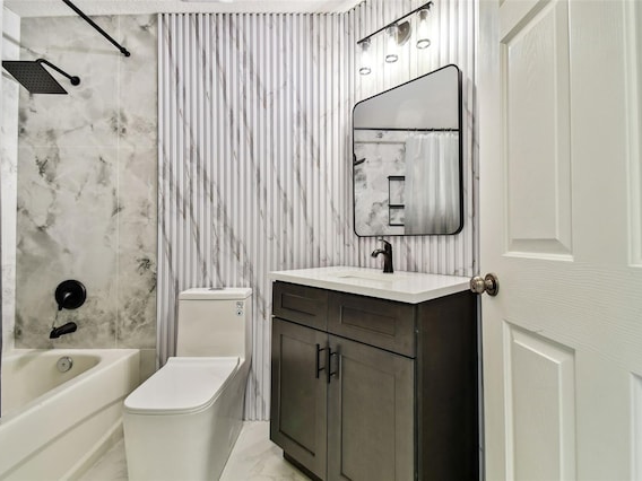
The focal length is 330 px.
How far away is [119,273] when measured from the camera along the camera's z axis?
7.09 feet

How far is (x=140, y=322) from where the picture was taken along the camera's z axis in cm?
215

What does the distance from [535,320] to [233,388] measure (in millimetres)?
1531

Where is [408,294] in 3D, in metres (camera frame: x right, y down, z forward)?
(0.30, 0.18, 1.12)

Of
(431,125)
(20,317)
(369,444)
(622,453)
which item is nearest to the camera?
(622,453)

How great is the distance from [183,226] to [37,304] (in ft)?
3.43

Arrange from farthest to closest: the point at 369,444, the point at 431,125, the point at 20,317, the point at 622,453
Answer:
the point at 20,317
the point at 431,125
the point at 369,444
the point at 622,453

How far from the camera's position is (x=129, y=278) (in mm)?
2158

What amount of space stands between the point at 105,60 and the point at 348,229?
1.92 meters

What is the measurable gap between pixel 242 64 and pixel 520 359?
219cm

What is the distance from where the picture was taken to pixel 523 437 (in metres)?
0.78

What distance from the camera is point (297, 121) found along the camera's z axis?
211 cm

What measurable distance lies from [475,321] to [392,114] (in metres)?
1.16

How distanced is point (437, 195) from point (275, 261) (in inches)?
42.2

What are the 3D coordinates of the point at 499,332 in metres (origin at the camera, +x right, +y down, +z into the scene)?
(0.49, 0.25, 0.89)

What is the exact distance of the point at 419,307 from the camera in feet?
3.69

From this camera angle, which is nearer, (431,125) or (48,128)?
(431,125)

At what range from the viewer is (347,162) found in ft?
6.77

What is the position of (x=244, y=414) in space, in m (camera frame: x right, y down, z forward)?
(-0.48, 1.11, 2.09)

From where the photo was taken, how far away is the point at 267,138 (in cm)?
213

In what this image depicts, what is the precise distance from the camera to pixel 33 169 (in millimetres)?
2144

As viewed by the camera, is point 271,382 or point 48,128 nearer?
point 271,382

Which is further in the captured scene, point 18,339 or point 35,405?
point 18,339
